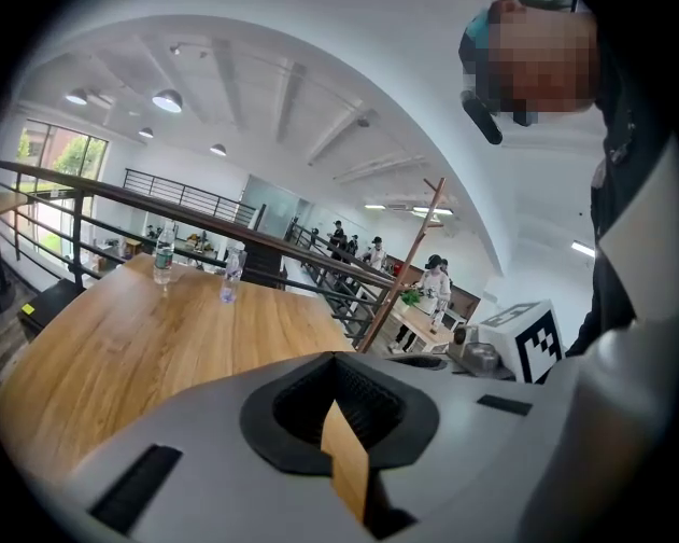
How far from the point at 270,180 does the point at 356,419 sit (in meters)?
5.964

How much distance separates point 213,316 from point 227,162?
6075mm

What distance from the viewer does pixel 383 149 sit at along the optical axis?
3164 mm

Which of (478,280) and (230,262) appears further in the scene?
(478,280)

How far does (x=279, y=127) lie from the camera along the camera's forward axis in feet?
11.501

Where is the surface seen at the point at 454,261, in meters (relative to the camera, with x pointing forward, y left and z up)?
(3.970, -3.184, 0.291)

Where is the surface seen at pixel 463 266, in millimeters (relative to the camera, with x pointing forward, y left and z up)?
(3753, -3302, 138)

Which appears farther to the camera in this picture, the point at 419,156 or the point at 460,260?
the point at 460,260

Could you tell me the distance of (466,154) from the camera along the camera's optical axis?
1091mm

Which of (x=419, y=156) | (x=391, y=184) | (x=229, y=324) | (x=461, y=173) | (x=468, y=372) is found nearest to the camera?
(x=468, y=372)

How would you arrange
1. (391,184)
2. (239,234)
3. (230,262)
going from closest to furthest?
(230,262) < (239,234) < (391,184)

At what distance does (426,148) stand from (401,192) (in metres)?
3.942

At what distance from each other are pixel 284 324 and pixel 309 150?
5626 millimetres

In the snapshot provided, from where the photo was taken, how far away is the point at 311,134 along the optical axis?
11.678 feet

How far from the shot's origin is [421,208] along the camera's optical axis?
3695 millimetres

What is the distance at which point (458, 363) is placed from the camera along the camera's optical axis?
121mm

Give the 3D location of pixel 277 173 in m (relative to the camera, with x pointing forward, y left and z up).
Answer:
(4.668, 2.029, 3.213)

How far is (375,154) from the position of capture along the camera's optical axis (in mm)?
3496

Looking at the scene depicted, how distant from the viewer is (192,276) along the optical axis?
53.7cm

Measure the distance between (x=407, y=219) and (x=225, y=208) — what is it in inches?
241.93

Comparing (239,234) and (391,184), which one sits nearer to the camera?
(239,234)

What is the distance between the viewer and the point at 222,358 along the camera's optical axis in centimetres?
32.3

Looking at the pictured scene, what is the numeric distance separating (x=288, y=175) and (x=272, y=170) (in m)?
0.548
